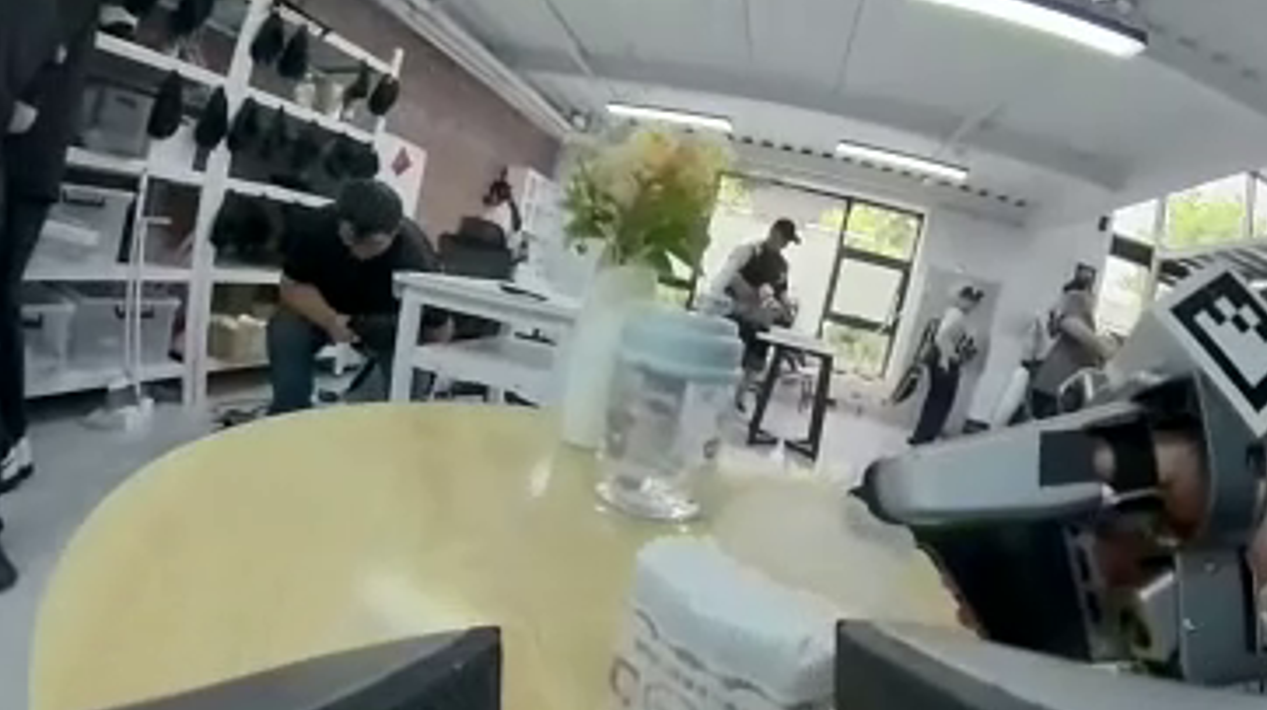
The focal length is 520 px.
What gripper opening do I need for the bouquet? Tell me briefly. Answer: 11.8cm
